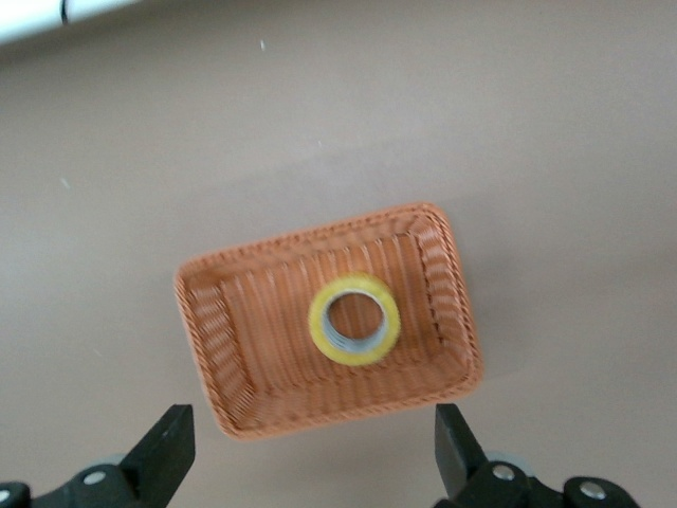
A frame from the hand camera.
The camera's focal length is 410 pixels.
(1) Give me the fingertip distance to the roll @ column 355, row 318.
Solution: 15.5 in.
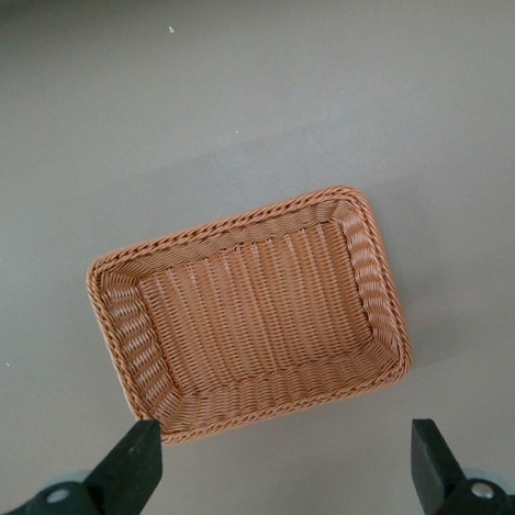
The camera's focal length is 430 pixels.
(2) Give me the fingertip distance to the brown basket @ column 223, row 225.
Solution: 13.9 in.
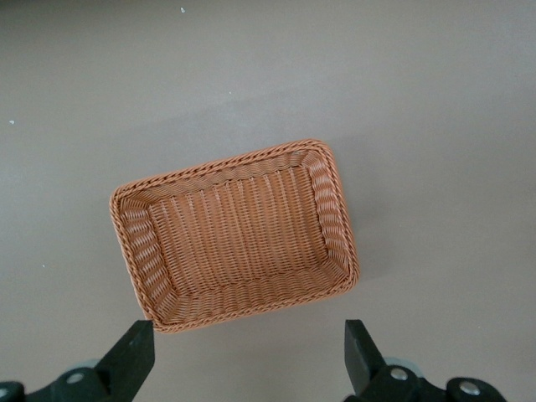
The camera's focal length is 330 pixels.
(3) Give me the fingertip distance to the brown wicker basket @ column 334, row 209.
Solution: 14.0 in.
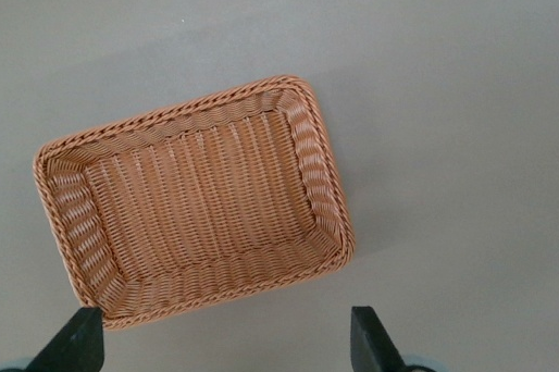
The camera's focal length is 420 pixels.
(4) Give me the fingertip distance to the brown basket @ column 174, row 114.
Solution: 13.8 in.
